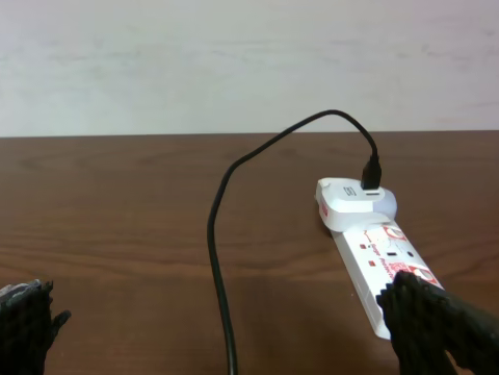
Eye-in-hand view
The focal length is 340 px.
- Holding the socket at (379, 250) in place, would the gripper need a rightward shift to come in line with it? (Y/N)
- Y
- Does the black plug at (371, 171) have to move left or right to be centred horizontally in the picture?
- left
- For reaching the socket at (379, 250), does the black plug at (371, 171) go up or down in the picture?
- down
